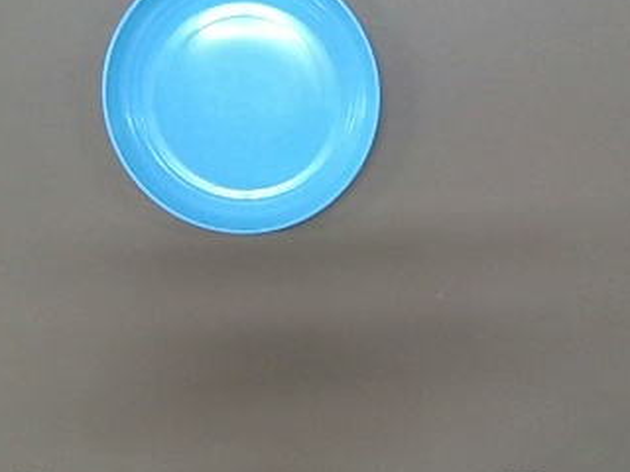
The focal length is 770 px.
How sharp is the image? Slightly soft and grainy.
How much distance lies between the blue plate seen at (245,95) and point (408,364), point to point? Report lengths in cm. 24.6
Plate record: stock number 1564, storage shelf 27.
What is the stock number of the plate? The plate's stock number is 1564.
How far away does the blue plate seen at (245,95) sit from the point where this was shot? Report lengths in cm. 56.0
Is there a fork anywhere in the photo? No, there isn't.
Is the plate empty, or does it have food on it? The plate is empty.
